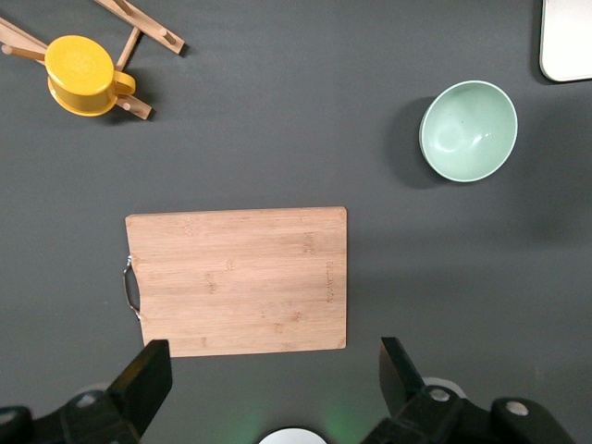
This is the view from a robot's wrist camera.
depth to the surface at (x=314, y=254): 56.0 cm
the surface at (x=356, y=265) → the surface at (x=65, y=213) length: 45.7 cm
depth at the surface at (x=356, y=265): 58.1 cm
